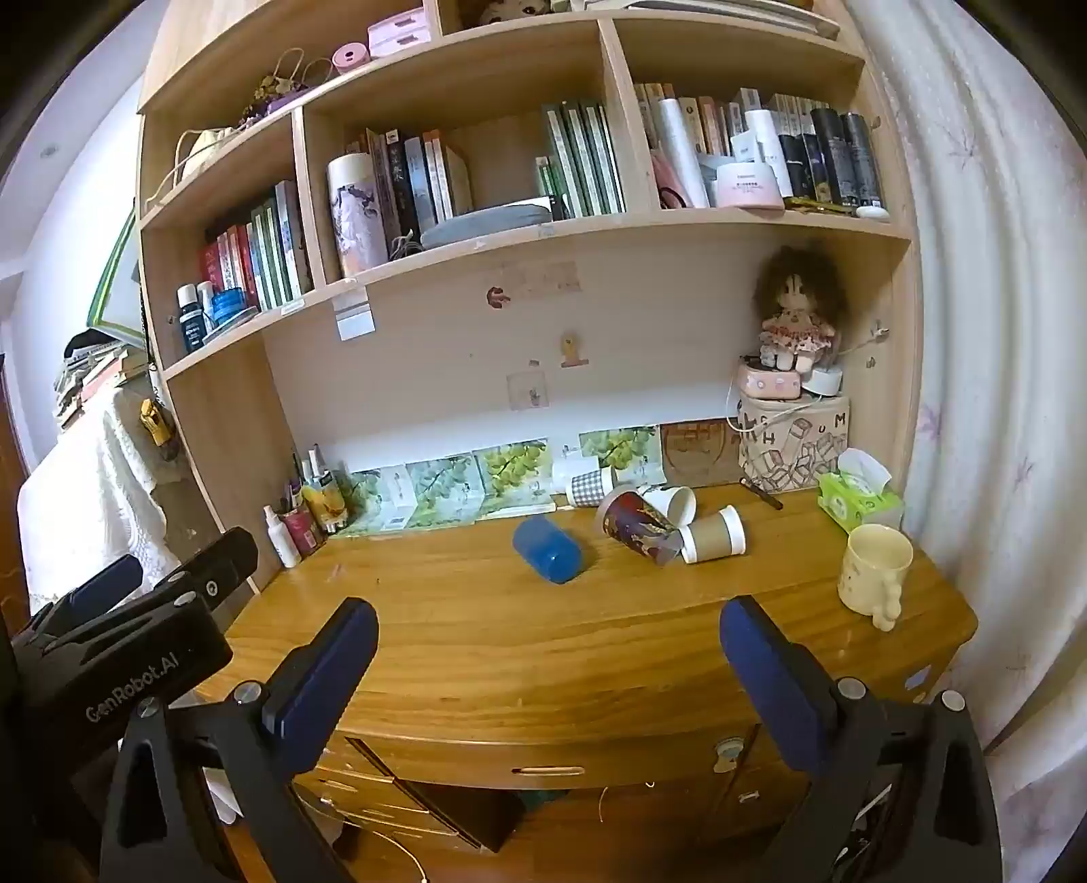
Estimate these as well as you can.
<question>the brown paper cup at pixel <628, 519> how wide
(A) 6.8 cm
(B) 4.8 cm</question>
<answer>A</answer>
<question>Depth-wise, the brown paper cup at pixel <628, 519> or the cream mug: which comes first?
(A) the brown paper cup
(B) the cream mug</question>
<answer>B</answer>
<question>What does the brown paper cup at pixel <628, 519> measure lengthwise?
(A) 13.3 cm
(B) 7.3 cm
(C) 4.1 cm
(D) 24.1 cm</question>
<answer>A</answer>
